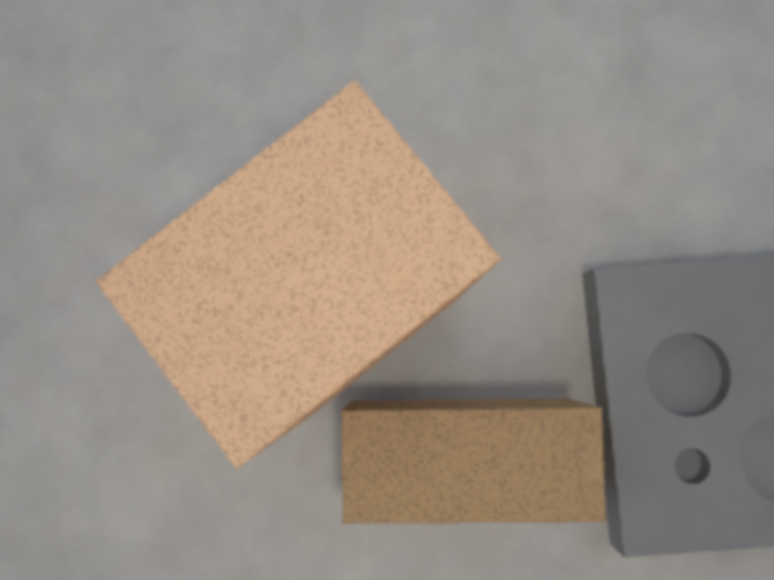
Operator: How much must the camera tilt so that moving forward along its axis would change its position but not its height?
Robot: 85 degrees
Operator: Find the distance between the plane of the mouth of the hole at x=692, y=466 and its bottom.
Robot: 11 mm
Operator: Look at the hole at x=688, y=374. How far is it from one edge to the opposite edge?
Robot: 42 mm
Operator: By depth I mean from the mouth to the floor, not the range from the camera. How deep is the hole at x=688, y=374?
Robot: 11 mm
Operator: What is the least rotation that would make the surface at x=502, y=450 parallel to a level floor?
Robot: 0 degrees
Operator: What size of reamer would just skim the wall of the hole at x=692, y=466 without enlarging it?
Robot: 17 mm
